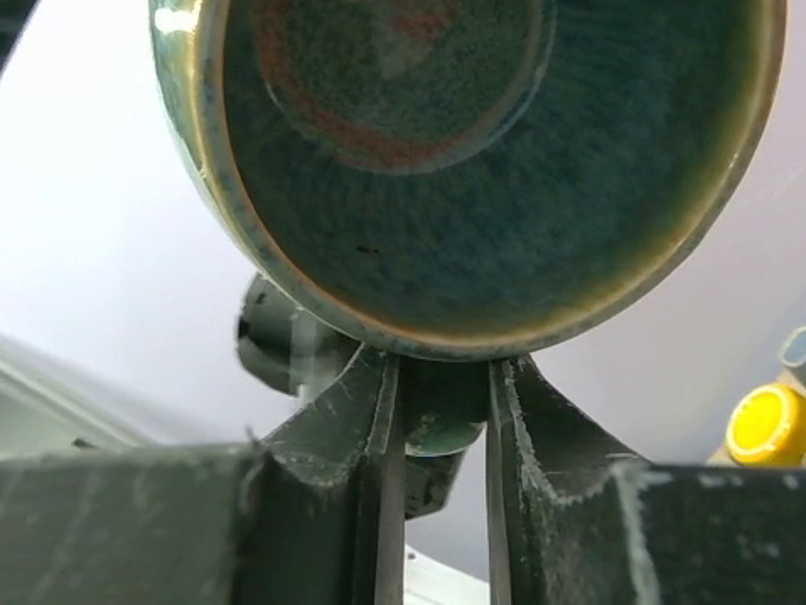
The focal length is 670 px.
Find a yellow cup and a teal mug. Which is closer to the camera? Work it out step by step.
Yellow cup: pixel (776, 422), depth ≈ 58.0 cm
Teal mug: pixel (469, 73), depth ≈ 14.5 cm
Depths: 14.5 < 58.0
Answer: teal mug
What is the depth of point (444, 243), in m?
0.137
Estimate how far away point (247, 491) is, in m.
0.038
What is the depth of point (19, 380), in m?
0.806
